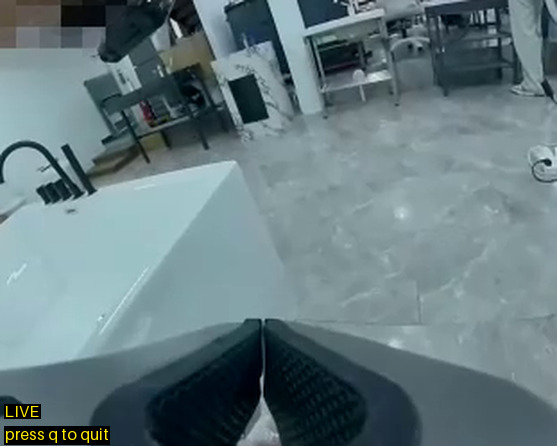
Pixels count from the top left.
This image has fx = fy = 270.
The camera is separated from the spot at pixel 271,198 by 1.6 m.
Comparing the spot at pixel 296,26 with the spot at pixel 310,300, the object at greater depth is the spot at pixel 296,26.
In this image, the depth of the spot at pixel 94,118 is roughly 3.8 m.
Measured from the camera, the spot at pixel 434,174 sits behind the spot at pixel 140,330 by 0.9 m.
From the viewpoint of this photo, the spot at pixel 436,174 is 1.3 m away.
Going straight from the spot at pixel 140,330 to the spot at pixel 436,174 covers 1.4 m.
